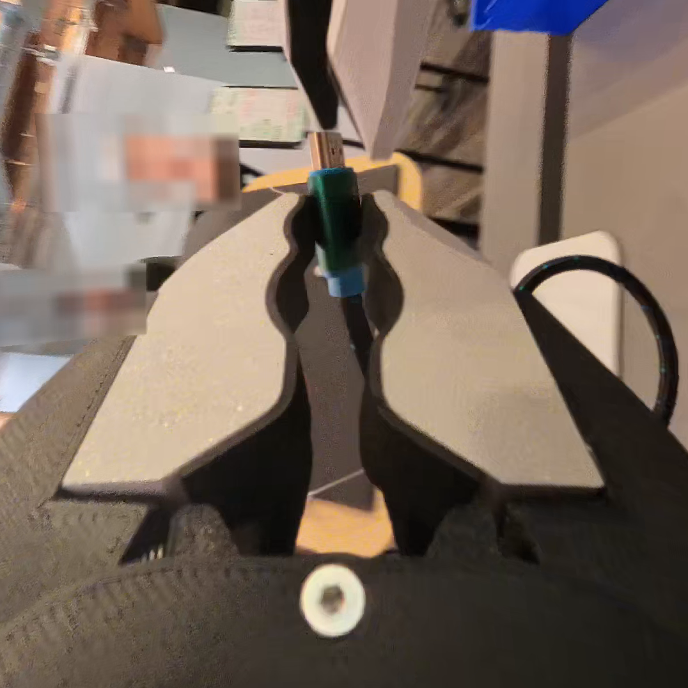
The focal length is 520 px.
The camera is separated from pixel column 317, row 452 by 45 cm.
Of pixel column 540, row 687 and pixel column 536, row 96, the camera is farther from pixel column 536, row 96.
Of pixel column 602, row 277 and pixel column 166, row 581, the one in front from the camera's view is pixel column 166, row 581.
